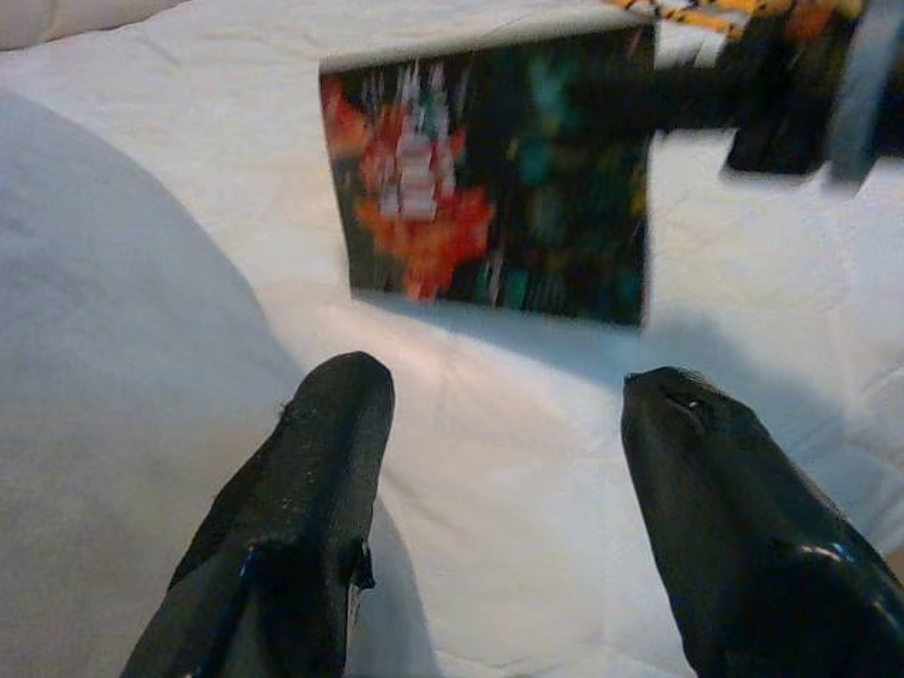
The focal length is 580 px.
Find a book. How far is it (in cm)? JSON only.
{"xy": [475, 197], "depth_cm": 31.1}
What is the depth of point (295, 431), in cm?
7.4
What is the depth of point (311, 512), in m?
0.063
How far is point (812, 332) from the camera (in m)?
0.364
